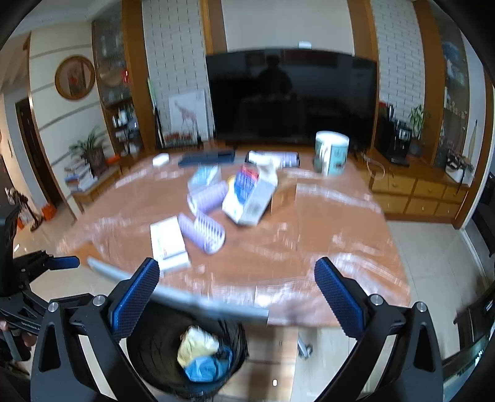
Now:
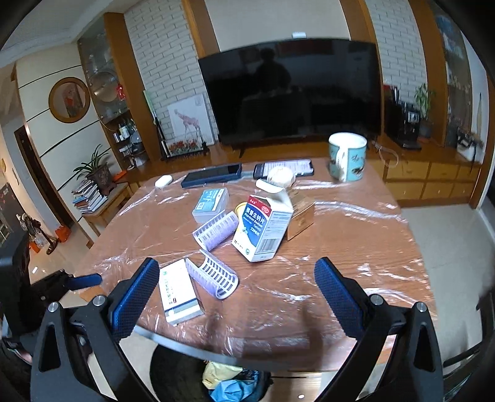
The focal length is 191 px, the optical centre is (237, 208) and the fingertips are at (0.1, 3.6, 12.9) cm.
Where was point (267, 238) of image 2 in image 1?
[253, 203]
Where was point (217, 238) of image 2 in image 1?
[208, 205]
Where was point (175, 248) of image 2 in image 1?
[168, 213]
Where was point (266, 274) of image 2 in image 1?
[250, 237]
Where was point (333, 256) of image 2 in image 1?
[311, 227]
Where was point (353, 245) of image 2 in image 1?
[329, 221]
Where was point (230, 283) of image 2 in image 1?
[217, 239]
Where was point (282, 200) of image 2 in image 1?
[269, 172]
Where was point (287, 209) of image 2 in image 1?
[272, 181]
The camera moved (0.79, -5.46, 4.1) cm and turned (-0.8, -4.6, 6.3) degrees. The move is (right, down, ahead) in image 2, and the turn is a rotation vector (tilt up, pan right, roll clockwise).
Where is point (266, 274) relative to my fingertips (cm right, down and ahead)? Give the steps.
Same point in image 1: (250, 237)
Lens distortion: too large to triangulate
Depth by eye: about 25.0 cm
Right of the camera: about 3.9 cm
Down from the camera: about 9.1 cm
From the fingertips = (right, down, depth) - fingertips = (3.9, 9.1, 25.0) - (0.1, 3.6, 12.9) = (3.8, 5.5, 12.1) cm
Between the fingers? no
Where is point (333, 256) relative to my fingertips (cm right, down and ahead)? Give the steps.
Same point in image 1: (311, 227)
Lens distortion: too large to triangulate
Depth by eye: about 24.1 cm
Right of the camera: about 13.6 cm
Down from the camera: about 6.8 cm
From the fingertips = (right, down, depth) - fingertips = (13.6, 6.8, 24.1) - (0.1, 3.6, 12.9) = (13.5, 3.2, 11.2) cm
Between the fingers? no
